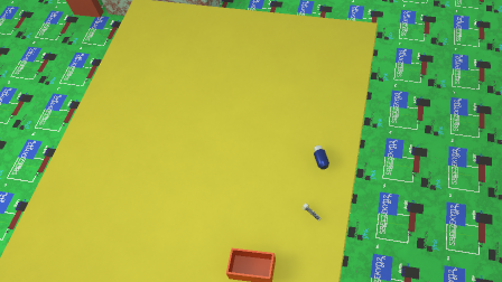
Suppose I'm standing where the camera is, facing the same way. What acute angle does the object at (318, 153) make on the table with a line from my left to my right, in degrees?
77

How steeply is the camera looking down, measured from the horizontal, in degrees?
57

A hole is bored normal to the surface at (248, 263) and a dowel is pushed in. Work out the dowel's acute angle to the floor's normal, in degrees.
2

